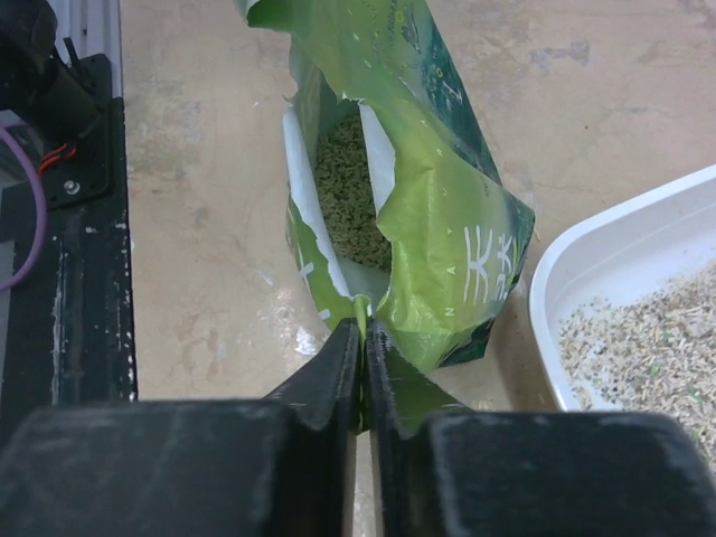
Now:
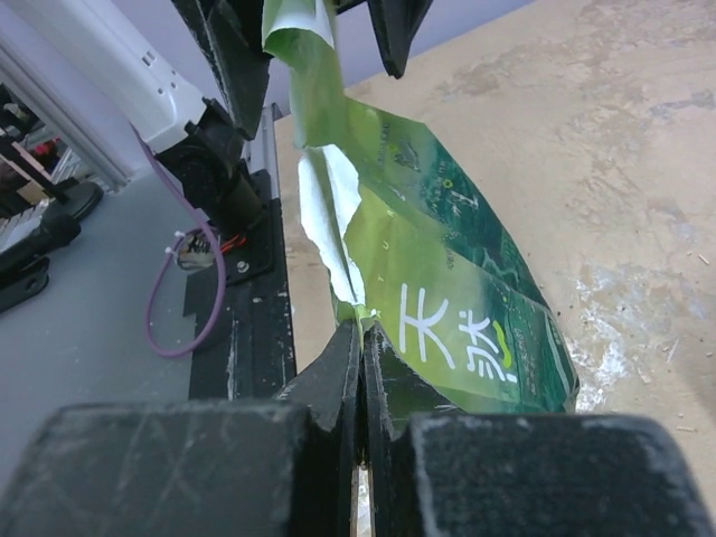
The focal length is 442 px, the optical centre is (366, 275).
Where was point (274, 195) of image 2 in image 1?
[116, 93]
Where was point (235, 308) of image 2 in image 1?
[64, 238]
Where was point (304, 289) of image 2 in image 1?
[147, 221]
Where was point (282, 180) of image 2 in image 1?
[126, 72]
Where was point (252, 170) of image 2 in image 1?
[85, 53]
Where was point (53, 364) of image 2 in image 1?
out of view
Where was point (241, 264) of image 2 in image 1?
[69, 184]
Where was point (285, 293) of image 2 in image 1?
[124, 225]
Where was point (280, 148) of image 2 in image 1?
[126, 22]
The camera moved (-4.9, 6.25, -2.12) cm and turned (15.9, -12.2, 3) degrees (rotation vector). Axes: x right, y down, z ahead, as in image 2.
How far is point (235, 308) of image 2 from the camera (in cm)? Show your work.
Same point in image 1: (64, 238)
Lens distortion: small
Corrected for the turn = (64, 238) rotated by (-15.9, 12.2, -3) degrees = (184, 372)
Disparity in y = 372 - 308 = 64 px
Pixels from centre = 372 - 275 = 97 px
Depth = (focal length * move down - pixels from centre * move ahead) / disparity = (442 * 6.25 - 97 * (-2.12)) / 64 = (2762.5 - (-205.64)) / 64 = 2968.14 / 64 = 46.4 cm
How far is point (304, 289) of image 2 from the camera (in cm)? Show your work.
Same point in image 1: (147, 221)
Lens distortion: small
Corrected for the turn = (147, 221) rotated by (-15.9, 12.2, -3) degrees = (255, 353)
Disparity in y = 353 - 289 = 64 px
Pixels from centre = 353 - 275 = 78 px
Depth = (focal length * move down - pixels from centre * move ahead) / disparity = (442 * 6.25 - 78 * (-2.12)) / 64 = (2762.5 - (-165.36)) / 64 = 2927.86 / 64 = 45.7 cm
